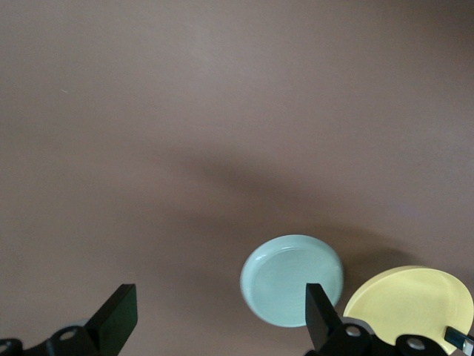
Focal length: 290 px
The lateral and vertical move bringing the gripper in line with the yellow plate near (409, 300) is 29.0 cm right and 15.9 cm down.
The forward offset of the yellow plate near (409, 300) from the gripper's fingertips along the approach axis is 29.2 cm.
